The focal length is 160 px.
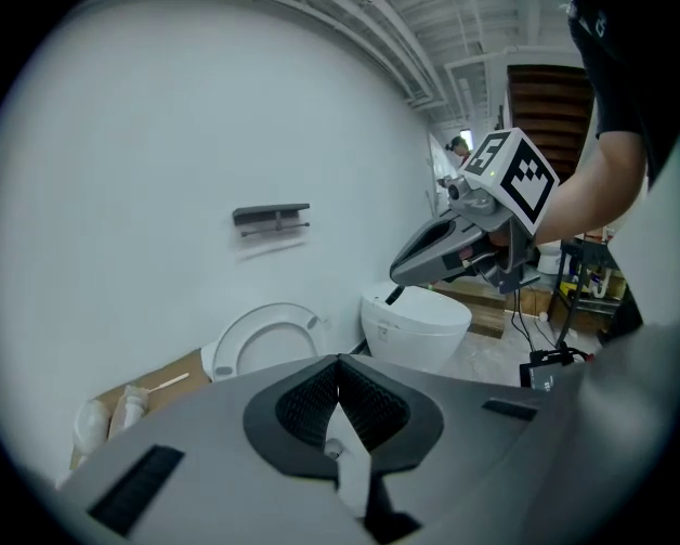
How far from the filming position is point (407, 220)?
5.318 feet

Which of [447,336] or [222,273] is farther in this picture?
[447,336]

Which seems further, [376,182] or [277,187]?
[376,182]

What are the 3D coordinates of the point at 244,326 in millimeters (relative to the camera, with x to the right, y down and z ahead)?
(-237, 135, 361)

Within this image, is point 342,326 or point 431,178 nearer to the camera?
point 342,326

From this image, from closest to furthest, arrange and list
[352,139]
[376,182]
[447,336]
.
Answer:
[447,336] < [352,139] < [376,182]

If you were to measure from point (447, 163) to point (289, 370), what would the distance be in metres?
4.759

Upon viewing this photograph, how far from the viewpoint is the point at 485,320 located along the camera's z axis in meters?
1.148

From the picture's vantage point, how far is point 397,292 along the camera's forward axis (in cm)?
104.5

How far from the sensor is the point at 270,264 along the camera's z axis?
0.658 metres

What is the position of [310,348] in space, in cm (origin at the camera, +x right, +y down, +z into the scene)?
(-10.1, 26.0, 52.5)

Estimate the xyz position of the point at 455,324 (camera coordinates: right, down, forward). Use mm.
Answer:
(603, 273, 734)

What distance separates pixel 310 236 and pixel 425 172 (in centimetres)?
225.3

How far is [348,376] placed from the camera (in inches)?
3.70

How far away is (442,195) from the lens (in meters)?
2.741

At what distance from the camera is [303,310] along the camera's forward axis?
0.478 m

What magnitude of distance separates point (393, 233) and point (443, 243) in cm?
136.5

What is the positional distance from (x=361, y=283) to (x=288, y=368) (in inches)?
41.79

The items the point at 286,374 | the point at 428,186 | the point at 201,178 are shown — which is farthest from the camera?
the point at 428,186

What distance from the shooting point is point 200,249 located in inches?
18.05

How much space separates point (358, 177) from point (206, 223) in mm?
922

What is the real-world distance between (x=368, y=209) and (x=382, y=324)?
2.554ft

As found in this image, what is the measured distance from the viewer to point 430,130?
221.9cm
